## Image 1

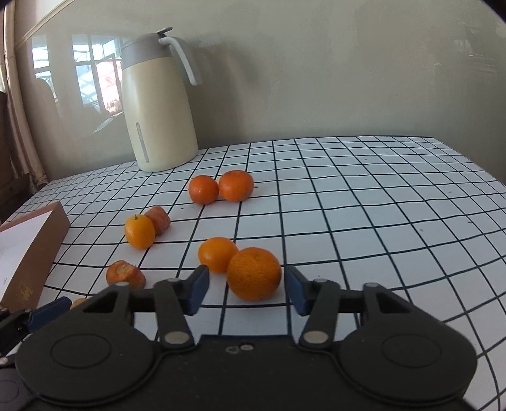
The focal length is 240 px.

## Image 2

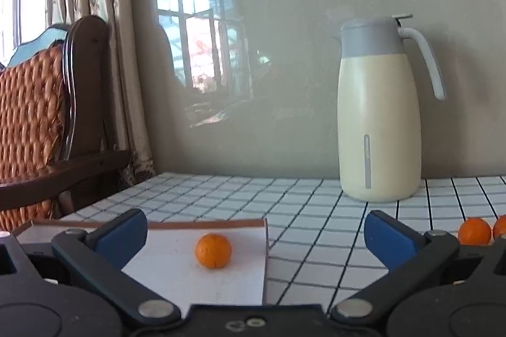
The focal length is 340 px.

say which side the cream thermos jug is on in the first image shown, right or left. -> left
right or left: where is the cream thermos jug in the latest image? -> right
